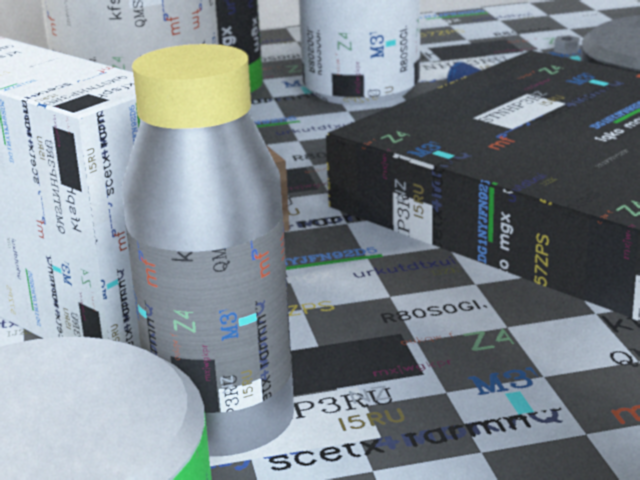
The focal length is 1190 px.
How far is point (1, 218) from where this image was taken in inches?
15.40

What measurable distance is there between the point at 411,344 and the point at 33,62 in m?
0.15

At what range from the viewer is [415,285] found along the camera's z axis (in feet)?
1.40

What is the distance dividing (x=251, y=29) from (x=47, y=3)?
130mm

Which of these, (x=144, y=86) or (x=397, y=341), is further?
(x=397, y=341)

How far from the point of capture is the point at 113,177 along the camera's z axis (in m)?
0.36

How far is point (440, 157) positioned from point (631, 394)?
0.13m

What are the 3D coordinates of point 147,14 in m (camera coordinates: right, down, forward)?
(-0.072, -0.094, 0.499)

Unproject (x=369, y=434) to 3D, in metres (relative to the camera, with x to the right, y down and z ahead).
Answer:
(0.014, 0.056, 0.346)

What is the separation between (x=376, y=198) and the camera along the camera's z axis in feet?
1.53

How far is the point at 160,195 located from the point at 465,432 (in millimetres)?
113

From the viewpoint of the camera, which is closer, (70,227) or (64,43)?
(70,227)

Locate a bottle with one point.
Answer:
(210, 242)

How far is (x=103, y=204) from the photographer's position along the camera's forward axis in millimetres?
357

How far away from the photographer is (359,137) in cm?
47.0

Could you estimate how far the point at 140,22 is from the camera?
50.0cm

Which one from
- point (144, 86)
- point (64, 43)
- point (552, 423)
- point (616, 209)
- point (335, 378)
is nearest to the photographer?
point (144, 86)

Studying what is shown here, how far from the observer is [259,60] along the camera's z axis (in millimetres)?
627
